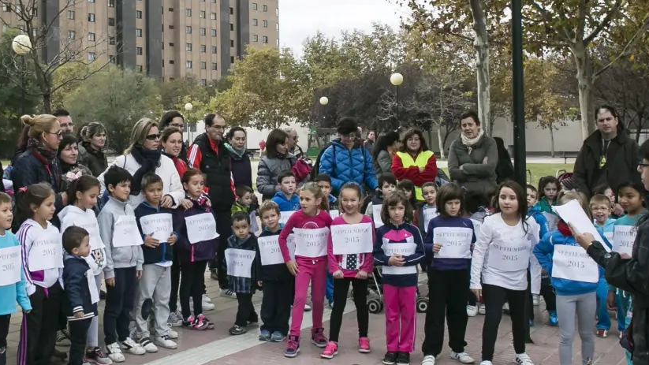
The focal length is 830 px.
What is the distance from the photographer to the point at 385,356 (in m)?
7.32

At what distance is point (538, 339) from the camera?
27.4 feet

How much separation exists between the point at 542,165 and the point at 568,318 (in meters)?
47.7

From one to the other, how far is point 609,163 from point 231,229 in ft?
13.8

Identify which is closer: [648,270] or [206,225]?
[648,270]

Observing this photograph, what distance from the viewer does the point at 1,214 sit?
5799 millimetres

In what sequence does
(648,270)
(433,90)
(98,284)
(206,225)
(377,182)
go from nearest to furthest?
1. (648,270)
2. (98,284)
3. (206,225)
4. (377,182)
5. (433,90)

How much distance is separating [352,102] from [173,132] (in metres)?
43.3

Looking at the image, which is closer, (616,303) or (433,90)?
(616,303)

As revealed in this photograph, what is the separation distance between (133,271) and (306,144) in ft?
162

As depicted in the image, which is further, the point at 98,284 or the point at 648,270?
the point at 98,284

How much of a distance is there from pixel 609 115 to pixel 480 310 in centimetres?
253

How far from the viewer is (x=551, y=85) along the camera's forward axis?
51.7 m

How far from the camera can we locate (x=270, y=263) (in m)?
7.70

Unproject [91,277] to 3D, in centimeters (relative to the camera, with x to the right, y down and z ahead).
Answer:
(-187, 77, 652)

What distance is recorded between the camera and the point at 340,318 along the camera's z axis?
745 cm

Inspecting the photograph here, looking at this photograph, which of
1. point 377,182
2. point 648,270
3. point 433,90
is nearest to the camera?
point 648,270

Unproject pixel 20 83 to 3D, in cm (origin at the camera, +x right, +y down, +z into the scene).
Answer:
(-570, -184, 1485)

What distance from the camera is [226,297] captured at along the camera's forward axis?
10.2 m

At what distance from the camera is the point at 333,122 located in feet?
175

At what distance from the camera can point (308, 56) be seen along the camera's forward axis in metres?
60.4

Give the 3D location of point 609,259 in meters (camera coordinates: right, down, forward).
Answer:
(1.27, 0.34, 4.06)

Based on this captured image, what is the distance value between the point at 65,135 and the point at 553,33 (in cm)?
985
